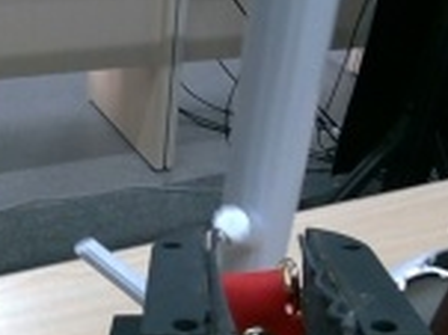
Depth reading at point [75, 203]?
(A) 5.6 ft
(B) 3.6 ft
A
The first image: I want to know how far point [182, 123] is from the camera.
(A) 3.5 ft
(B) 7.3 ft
B
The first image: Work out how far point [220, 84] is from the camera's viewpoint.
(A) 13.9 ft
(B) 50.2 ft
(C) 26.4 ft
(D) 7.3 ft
D
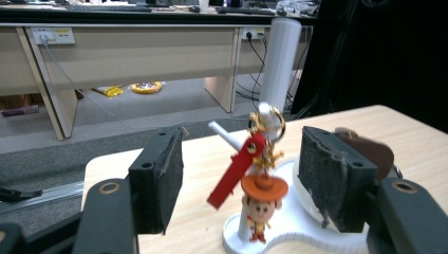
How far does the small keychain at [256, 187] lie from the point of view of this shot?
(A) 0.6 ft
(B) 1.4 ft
A
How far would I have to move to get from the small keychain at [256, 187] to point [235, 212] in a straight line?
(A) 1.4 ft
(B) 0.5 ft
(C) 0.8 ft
B
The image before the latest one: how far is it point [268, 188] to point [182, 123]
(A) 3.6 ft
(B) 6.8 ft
B
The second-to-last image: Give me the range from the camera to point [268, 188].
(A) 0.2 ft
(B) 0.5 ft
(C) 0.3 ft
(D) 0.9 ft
B
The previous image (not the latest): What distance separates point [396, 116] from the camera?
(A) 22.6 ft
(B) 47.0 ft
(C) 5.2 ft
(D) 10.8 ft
C
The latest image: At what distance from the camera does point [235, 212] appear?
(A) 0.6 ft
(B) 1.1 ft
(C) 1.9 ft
B
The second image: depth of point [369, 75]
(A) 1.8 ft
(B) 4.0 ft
B
